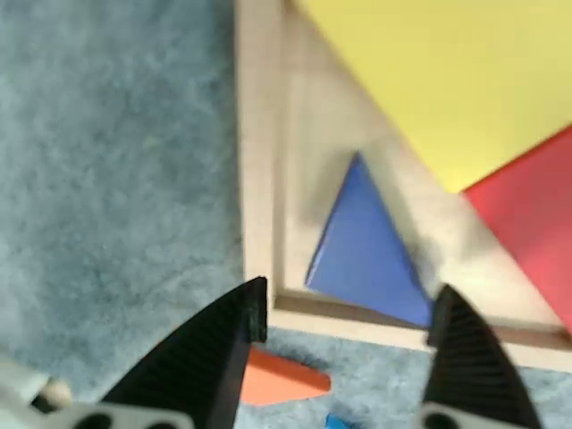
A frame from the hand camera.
[request] Figure out whether the spot at [423, 281] or the yellow triangle at [448, 80] is nearer the camera.
[reply] yellow triangle at [448, 80]
[request] Figure out whether the wooden tray at [254, 134] or the spot at [196, 408] is nearer the camera.
[reply] spot at [196, 408]
[request] Figure out whether the spot at [379, 273] or the spot at [203, 262] is nearer the camera.
[reply] spot at [379, 273]
[request] Figure out whether the spot at [244, 153] or the spot at [8, 269] is nearer the camera.
[reply] spot at [244, 153]
[request] Compute the depth of the spot at [538, 379] in camera coordinates. Use metres.
[reply] 0.152
